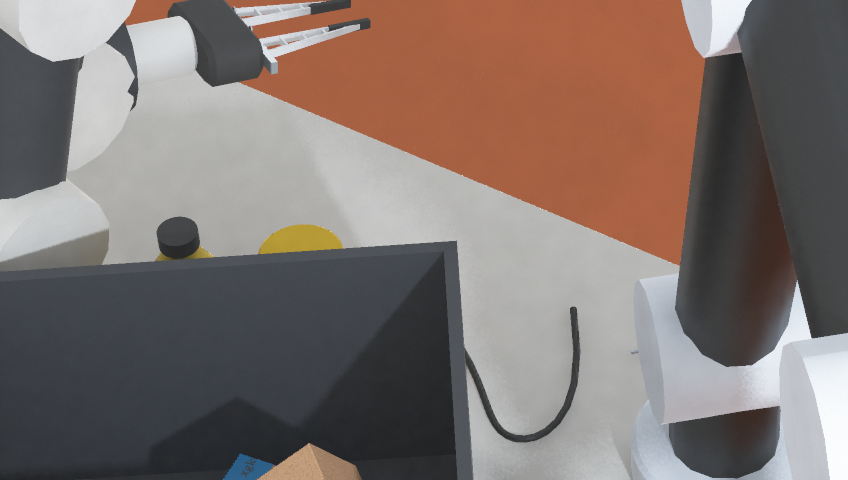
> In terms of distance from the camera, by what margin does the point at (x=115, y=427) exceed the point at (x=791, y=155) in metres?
Close to 0.58 m.
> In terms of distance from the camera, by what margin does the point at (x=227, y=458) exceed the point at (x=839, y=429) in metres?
Close to 0.72 m.
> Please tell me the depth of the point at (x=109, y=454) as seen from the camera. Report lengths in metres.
2.04 m or so.
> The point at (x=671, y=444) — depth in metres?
The point at (x=671, y=444) sits about 2.01 m away.
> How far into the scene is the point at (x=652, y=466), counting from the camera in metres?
2.00 m, roughly.
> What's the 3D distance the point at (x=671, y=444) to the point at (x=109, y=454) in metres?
It comes to 0.42 m.
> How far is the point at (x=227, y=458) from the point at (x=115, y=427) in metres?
0.09 m or so.
